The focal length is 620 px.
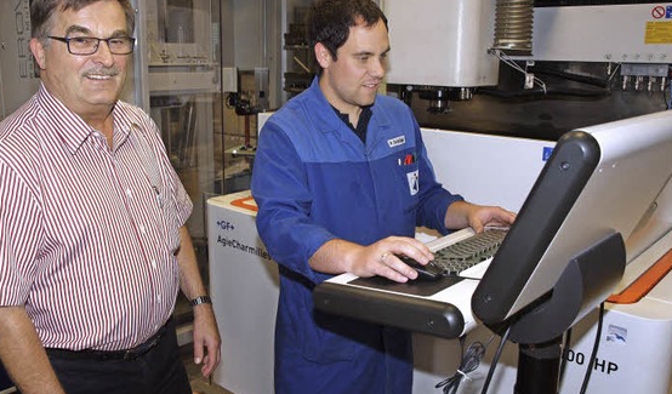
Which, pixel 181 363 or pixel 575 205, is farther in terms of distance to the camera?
pixel 181 363

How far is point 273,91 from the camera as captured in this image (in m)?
3.53

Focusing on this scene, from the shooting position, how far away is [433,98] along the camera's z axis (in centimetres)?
191

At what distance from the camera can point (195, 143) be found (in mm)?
3211

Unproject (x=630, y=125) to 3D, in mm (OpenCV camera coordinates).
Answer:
(344, -84, 736)

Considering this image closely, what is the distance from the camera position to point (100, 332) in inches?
49.4

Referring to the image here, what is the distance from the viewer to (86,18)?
4.09 ft

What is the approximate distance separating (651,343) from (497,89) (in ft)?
3.23

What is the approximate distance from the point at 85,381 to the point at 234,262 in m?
1.00

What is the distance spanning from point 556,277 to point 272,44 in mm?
2910

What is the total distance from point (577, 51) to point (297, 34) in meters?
1.69

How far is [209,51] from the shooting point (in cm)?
303

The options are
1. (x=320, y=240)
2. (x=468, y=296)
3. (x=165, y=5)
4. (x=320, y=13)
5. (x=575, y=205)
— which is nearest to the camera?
(x=575, y=205)

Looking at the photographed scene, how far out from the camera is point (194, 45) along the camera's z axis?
292 cm

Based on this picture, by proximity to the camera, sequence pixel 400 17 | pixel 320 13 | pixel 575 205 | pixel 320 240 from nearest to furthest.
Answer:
pixel 575 205 → pixel 320 240 → pixel 320 13 → pixel 400 17

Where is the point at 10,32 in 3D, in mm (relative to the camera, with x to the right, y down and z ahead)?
(-1266, -641, 2369)

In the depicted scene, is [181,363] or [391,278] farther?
[181,363]

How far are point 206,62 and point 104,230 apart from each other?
73.5 inches

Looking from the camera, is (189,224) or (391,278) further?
(189,224)

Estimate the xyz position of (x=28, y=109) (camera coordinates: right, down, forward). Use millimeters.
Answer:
(-639, -181, 1265)

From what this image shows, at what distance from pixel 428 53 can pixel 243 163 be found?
70.0 inches

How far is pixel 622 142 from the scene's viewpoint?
695 mm

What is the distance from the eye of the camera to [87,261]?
1.23 m
